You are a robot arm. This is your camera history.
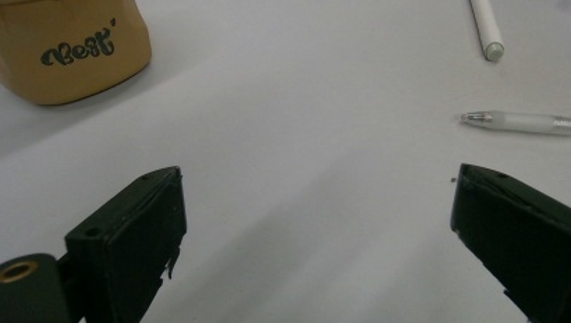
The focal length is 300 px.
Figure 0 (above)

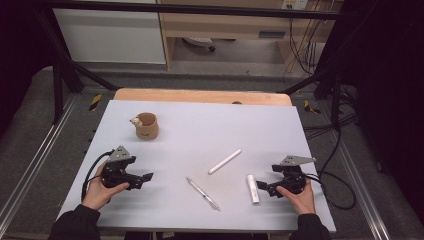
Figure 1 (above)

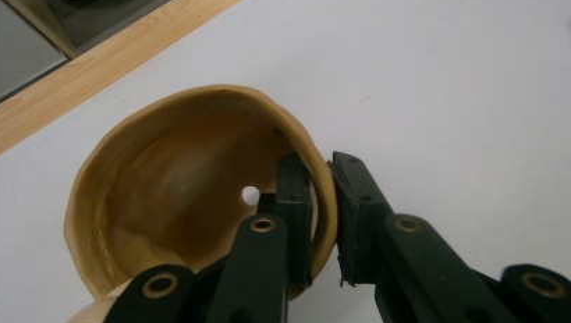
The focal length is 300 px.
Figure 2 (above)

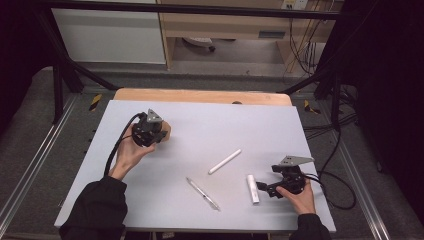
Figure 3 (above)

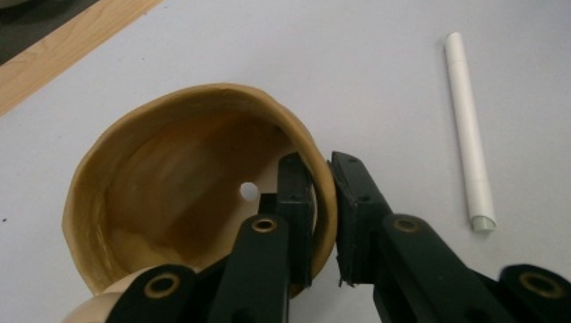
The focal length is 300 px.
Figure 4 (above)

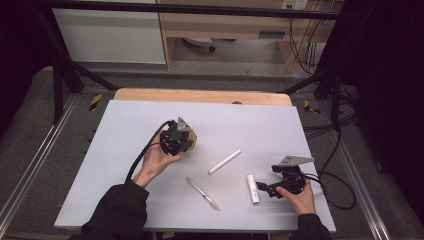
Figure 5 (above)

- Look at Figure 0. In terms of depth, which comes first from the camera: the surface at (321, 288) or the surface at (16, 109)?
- The surface at (321, 288).
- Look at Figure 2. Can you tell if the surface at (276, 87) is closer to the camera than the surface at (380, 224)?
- No.
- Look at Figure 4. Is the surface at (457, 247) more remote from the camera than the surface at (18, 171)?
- No.
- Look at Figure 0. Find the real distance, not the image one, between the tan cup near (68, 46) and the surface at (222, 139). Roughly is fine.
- About 87mm.
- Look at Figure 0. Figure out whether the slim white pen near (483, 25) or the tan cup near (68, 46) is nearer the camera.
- The tan cup.
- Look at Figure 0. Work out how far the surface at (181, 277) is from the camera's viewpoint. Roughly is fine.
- About 134mm.
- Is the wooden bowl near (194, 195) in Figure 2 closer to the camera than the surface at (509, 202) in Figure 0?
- No.
